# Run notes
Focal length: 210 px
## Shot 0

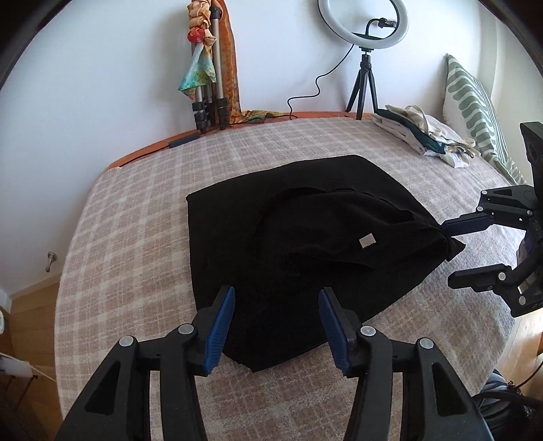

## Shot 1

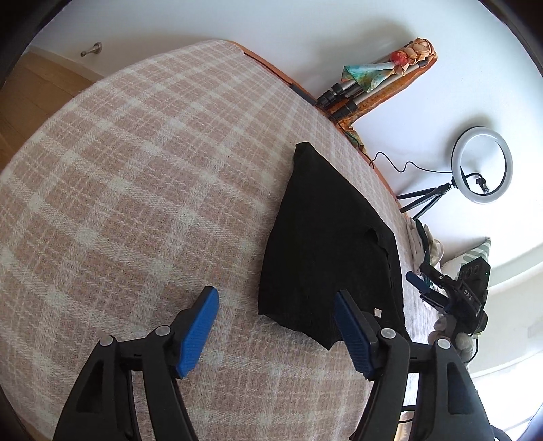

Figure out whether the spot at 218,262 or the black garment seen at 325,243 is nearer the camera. spot at 218,262
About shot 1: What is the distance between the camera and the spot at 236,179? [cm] 16
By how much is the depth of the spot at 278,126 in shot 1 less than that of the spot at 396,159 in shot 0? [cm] 7
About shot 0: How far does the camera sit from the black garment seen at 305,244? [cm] 17
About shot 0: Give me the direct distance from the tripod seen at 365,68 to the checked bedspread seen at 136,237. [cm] 62
